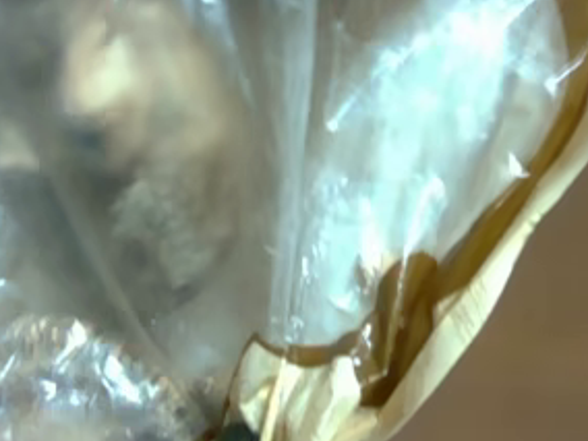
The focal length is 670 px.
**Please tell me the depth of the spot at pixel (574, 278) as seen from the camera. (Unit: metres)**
0.663 metres

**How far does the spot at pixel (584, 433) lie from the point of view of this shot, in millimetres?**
574 millimetres

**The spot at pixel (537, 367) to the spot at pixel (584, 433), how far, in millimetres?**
66 millimetres

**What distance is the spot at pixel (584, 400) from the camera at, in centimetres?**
59.4 centimetres

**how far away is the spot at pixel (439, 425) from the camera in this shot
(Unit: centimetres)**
53.6 centimetres

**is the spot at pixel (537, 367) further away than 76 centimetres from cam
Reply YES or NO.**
NO

